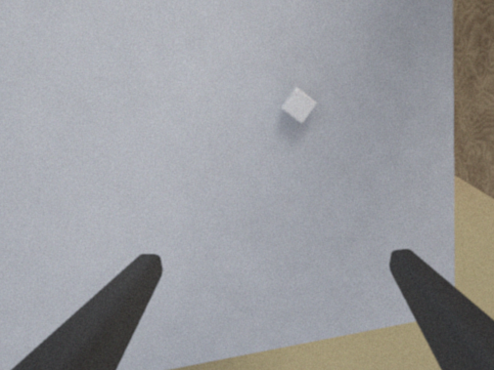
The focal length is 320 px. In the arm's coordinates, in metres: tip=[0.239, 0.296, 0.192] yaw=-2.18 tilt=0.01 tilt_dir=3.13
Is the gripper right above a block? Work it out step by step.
Block: at (298, 104)
Where the gripper would land: (273, 133)
Error right in the image ≈ 0.022 m
Error up in the image ≈ 0.029 m
Image right, in the arm's axes = (cos(yaw), sin(yaw)) = (cos(-2.18), sin(-2.18)) = (-0.572, -0.820)
Image up, in the arm's axes = (-sin(yaw), cos(yaw)) = (0.820, -0.572)
Move = error right * image right + error up * image up = 0.022 * (-0.572, -0.820) + 0.029 * (0.820, -0.572) = (0.011, -0.035) m
New position = tip + move = (0.239, 0.296) + (0.011, -0.035) = (0.250, 0.261) m
Length of the move = sqrt(0.011^2 + (-0.035)^2) = 0.037 m
Lined up (within 0.02 m)? 0.037 >= 0.02, so no
